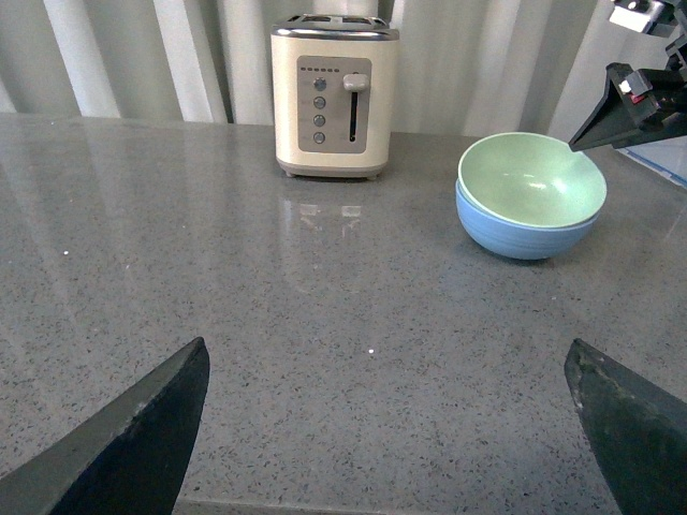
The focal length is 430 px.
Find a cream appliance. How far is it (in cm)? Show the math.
Position in the image: (333, 61)
Opposite edges: (274, 94), (393, 97)
Span in pixels = √((393 - 274)² + (97 - 94)²) = 119 px
Real span ≈ 14.4 cm
Depth = focal length · real span / span in pixels = 430 · 14.4 / 119 = 52.0 cm
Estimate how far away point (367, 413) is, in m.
0.26
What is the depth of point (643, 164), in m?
0.69
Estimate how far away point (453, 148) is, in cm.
73.5
